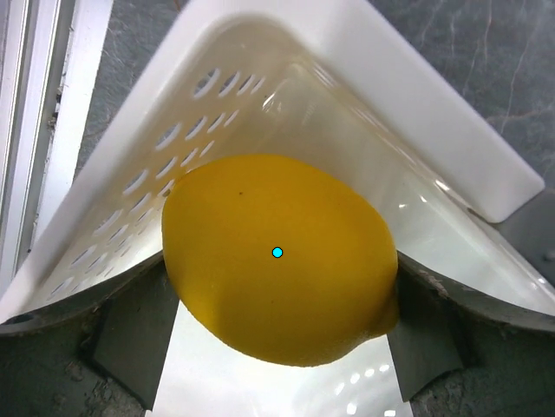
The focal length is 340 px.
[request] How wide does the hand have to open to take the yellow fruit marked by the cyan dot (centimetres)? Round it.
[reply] 8 centimeters
